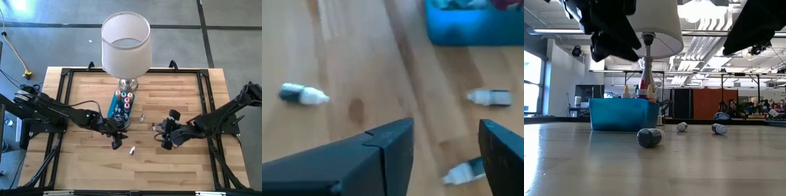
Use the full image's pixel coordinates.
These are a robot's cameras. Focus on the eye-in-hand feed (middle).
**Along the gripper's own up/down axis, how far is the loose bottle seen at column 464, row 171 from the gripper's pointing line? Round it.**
10 cm down.

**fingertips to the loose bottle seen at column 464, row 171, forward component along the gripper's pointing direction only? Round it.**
Approximately 10 cm.

